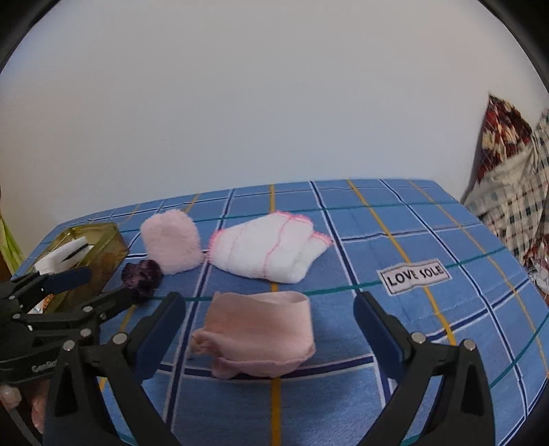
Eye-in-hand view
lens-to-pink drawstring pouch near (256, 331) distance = 4.9 inches
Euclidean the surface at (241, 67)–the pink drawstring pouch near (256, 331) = 15.7 inches
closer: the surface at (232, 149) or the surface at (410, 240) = the surface at (410, 240)
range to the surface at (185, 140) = 14.5 inches
